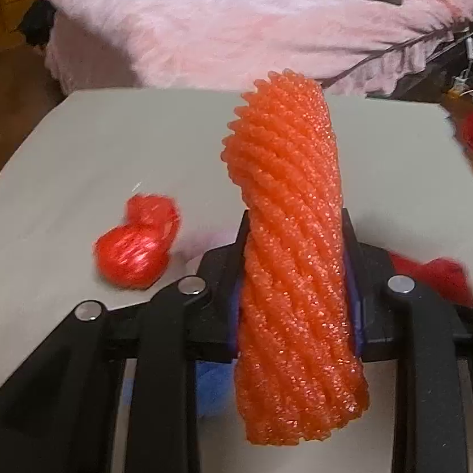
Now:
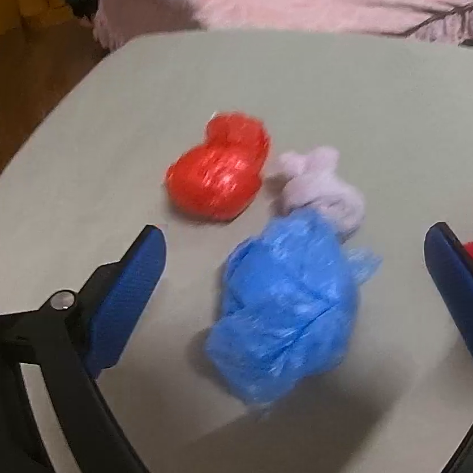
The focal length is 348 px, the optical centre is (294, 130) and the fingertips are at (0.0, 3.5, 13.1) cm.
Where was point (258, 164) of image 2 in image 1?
[168, 242]
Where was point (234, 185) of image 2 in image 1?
[146, 263]
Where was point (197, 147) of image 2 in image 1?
[116, 228]
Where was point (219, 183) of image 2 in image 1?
[133, 261]
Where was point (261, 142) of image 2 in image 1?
[171, 222]
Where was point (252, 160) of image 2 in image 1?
[162, 240]
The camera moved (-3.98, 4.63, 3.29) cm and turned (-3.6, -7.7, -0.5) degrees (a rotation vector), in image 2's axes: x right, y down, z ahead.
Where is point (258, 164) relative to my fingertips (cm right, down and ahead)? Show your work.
Same point in image 1: (168, 242)
Lens distortion: too large to triangulate
Depth: about 22.6 cm
Right of the camera = (x - centre x) * depth / focal length = (258 - 294) * 22.6 / 348 = -2.3 cm
Down from the camera = (y - centre y) * depth / focal length = (164 - 130) * 22.6 / 348 = 2.2 cm
Offset = (right, down, depth) - fingertips = (-2.3, 2.2, 22.6) - (0.0, 3.5, 13.1) = (-2.3, -1.3, 9.5) cm
Between the fingers? no
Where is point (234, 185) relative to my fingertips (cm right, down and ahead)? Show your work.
Same point in image 1: (146, 263)
Lens distortion: too large to triangulate
Depth: about 20.3 cm
Right of the camera = (x - centre x) * depth / focal length = (234 - 294) * 20.3 / 348 = -3.5 cm
Down from the camera = (y - centre y) * depth / focal length = (185 - 130) * 20.3 / 348 = 3.2 cm
Offset = (right, down, depth) - fingertips = (-3.5, 3.2, 20.3) - (0.0, 3.5, 13.1) = (-3.5, -0.3, 7.2) cm
Between the fingers? no
